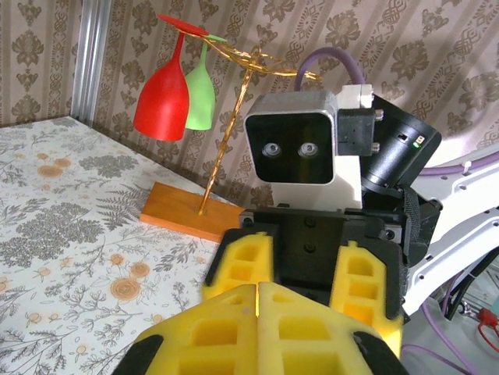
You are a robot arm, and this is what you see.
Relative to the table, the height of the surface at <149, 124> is 7.4 inches.
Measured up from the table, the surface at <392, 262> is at 12.3 inches.
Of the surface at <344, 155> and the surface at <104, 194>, the surface at <104, 194> is lower.
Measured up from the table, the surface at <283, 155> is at 12.7 inches.
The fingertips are 11.9 inches off the table.
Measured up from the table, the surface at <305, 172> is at 12.6 inches.
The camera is 14.7 inches above the table.
